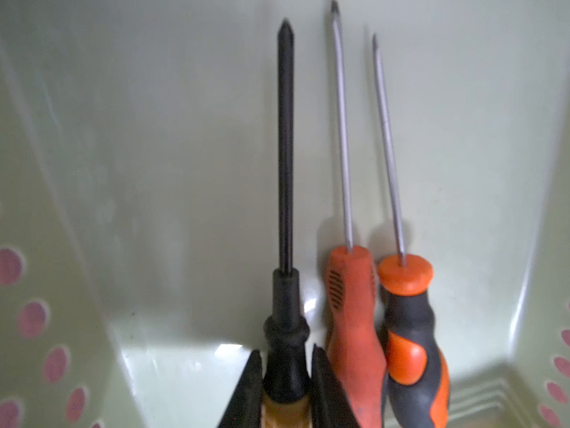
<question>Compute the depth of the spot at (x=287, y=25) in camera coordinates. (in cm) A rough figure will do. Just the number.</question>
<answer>7</answer>
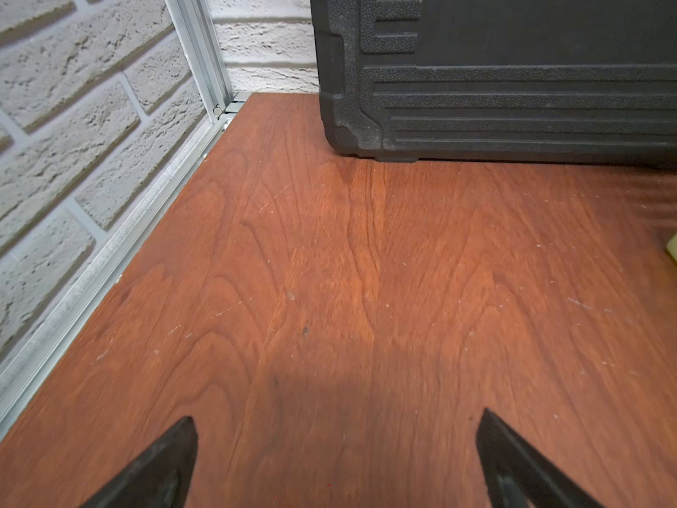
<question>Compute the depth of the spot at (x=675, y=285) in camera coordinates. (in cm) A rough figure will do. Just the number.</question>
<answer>18</answer>
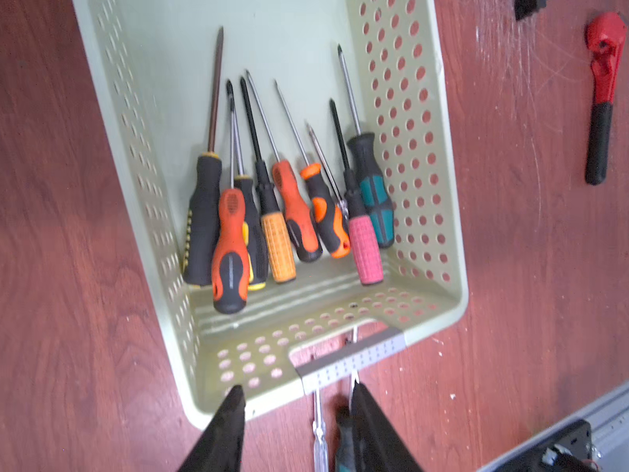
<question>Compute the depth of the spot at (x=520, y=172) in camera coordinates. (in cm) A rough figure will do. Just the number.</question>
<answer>36</answer>
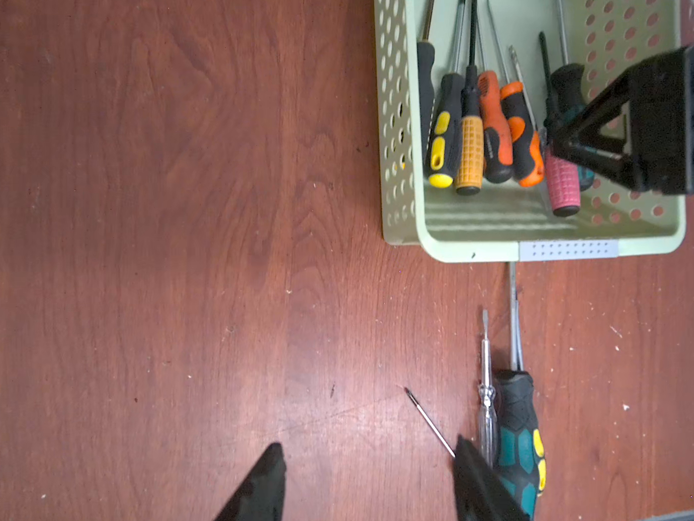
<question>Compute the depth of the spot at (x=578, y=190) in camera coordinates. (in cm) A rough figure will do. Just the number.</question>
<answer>26</answer>
